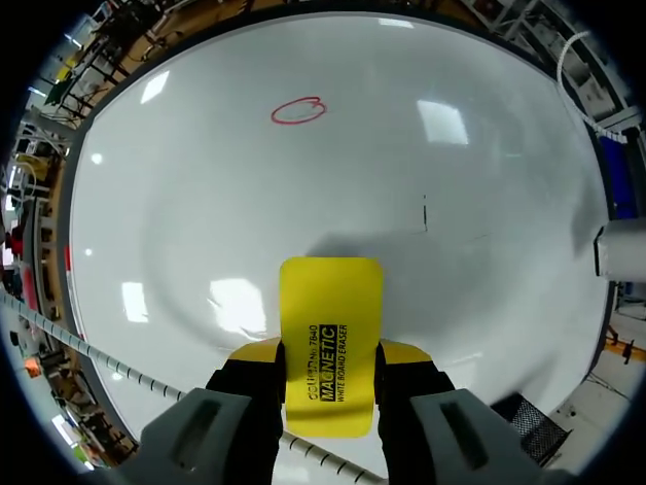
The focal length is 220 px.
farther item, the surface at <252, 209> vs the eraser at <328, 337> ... surface at <252, 209>
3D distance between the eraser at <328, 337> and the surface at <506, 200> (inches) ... 6.5
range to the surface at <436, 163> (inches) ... 5.0
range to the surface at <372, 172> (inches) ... 5.1
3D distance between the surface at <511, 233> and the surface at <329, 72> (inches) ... 7.6
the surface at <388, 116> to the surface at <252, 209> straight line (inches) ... 4.5
